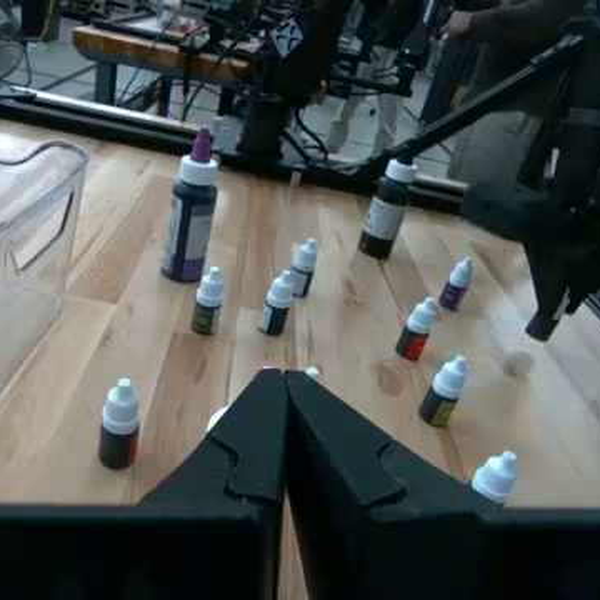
- Figure out the distance from the fingertips to the white cap at pixel column 124, row 405. In centimetres, please. Answer in JSON.
- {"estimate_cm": 15.6}
- Say whether the small bottle at pixel column 442, row 397 is left of the gripper. Answer in JSON.
- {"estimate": false}
- How far should I advance the hand so its fingertips are level with the small bottle at pixel column 442, row 397 in centimetres? Answer in JSON.
- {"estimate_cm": 19.6}
